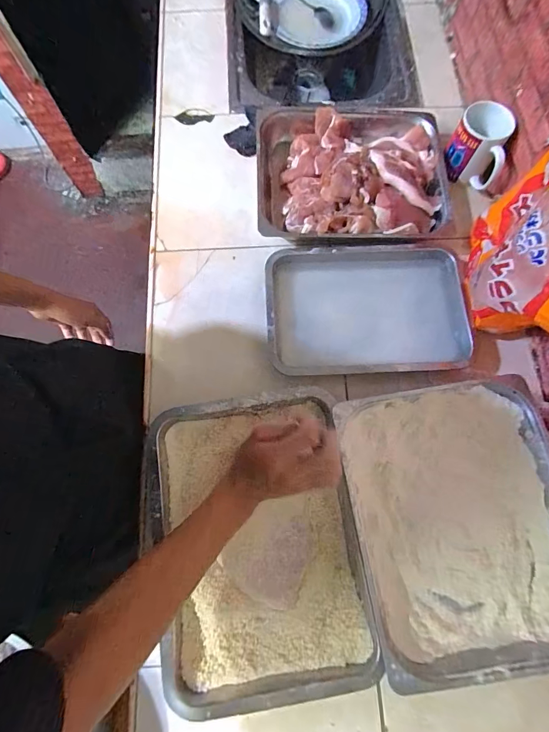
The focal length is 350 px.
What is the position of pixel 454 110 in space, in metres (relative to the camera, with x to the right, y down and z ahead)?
(0.364, -0.518, 0.711)

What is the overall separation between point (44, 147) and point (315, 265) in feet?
5.787

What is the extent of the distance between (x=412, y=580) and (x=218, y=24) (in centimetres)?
107.1

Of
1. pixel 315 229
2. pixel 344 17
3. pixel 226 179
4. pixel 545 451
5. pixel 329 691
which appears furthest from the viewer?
pixel 344 17

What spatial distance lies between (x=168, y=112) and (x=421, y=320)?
24.32 inches

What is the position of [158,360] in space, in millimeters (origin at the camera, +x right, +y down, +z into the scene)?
(-188, -9, 567)

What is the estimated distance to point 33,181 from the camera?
1635 mm

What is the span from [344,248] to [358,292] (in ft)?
0.245

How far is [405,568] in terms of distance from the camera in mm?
432

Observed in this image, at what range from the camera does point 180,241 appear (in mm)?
611

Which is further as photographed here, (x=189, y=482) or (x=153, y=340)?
(x=153, y=340)

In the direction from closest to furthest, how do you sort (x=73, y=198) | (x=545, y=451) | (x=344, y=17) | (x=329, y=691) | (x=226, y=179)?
(x=329, y=691) < (x=545, y=451) < (x=226, y=179) < (x=344, y=17) < (x=73, y=198)

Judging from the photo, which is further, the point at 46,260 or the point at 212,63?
the point at 46,260

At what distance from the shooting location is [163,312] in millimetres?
568

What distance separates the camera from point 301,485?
0.393 m

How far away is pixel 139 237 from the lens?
1.599 m

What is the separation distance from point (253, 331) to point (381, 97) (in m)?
0.561

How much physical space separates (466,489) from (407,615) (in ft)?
0.546

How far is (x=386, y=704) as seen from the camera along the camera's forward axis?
43.2 cm

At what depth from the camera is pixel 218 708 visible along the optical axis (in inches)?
15.42

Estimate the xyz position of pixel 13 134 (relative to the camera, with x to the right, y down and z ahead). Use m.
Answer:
(-1.145, -1.018, 1.539)

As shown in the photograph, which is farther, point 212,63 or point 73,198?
point 73,198

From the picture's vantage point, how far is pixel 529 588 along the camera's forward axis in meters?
0.430
